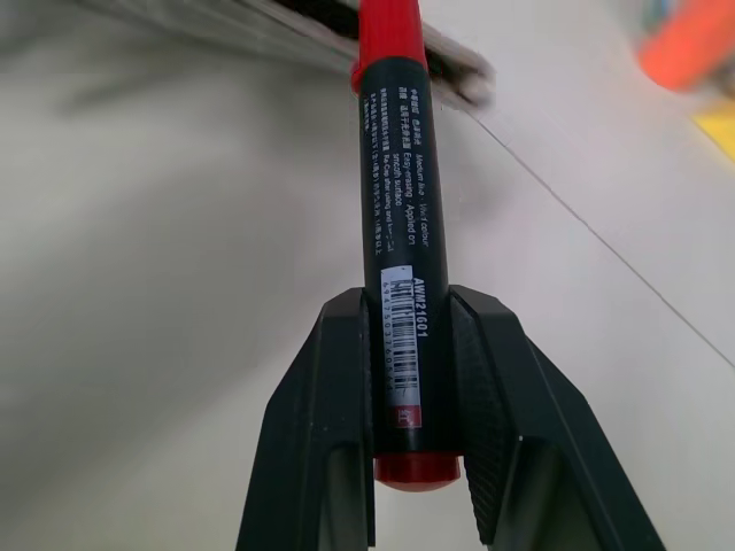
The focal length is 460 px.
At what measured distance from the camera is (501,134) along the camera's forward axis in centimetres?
29.9

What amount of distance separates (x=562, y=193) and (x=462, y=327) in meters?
0.248

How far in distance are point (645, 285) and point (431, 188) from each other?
0.244 m

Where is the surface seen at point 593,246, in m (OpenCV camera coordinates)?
(0.143, -0.018, 0.278)

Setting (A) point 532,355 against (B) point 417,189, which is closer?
(A) point 532,355

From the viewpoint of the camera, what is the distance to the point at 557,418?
6.0 cm

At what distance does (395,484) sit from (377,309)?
0.031 m

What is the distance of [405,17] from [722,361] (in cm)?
28.2

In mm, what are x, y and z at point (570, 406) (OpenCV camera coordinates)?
(29, 18, 62)

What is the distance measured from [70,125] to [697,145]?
44.6 cm

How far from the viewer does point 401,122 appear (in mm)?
97

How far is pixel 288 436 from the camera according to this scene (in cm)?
6.1

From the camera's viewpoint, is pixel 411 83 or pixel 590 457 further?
pixel 411 83

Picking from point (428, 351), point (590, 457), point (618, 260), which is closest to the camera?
point (590, 457)

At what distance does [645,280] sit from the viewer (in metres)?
0.278

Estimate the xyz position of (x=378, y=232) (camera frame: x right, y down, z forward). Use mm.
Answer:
(3, -9, 91)

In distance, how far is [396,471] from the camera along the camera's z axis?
7.7 cm

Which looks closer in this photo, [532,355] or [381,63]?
[532,355]

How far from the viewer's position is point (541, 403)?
62 mm

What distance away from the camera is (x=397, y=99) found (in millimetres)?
99

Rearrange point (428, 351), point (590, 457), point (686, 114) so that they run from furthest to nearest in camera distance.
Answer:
point (686, 114)
point (428, 351)
point (590, 457)

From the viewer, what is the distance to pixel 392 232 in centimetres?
9.0
